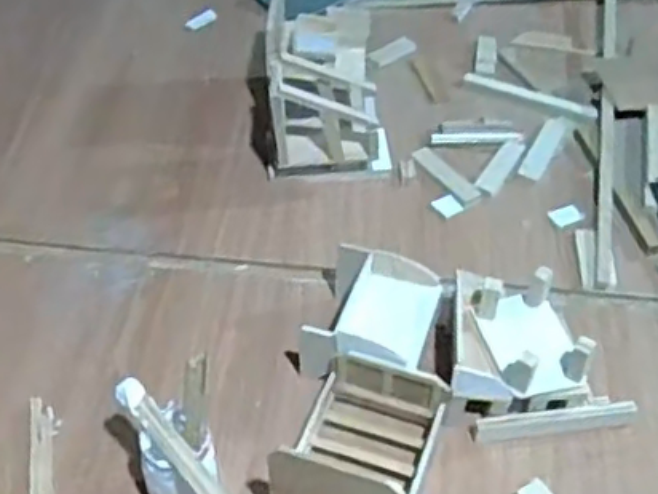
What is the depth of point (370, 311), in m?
0.890
